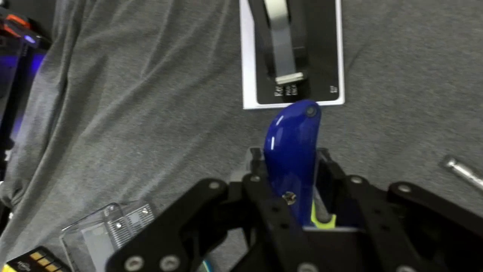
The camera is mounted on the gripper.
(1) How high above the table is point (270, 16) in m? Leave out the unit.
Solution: 0.068
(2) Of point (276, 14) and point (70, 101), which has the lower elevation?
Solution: point (70, 101)
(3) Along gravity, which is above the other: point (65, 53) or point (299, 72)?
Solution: point (299, 72)
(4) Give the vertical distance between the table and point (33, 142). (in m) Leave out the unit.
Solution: 0.027
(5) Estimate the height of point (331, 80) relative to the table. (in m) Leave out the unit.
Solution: 0.016
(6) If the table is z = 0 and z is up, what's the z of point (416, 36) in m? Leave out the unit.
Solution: 0.000
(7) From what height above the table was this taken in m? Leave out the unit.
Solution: 0.363
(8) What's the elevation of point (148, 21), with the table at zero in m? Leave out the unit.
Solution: 0.000
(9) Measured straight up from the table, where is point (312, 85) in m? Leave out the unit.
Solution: 0.015
